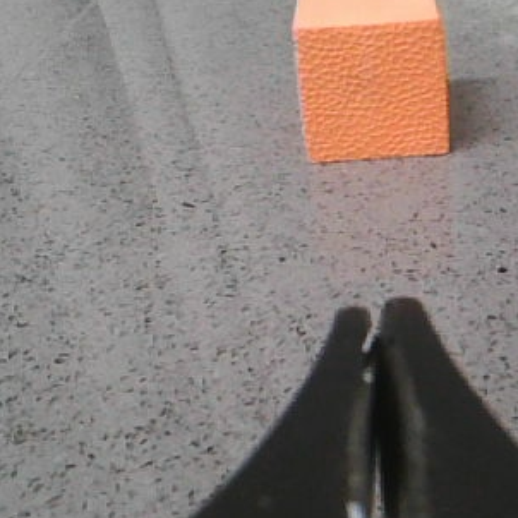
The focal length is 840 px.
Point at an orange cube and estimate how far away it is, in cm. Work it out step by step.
Position in the image: (367, 35)
Edge pixels: (300, 73), (445, 63)
Size in pixels = sqrt((445 - 300)^2 + (73 - 63)^2) = 145 px
Physical size ≈ 5.8 cm
Depth = focal length * physical size / size in pixels = 840 * 5.8 / 145 = 33.6 cm
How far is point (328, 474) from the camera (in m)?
0.073
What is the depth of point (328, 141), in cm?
34.8
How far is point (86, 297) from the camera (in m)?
0.279
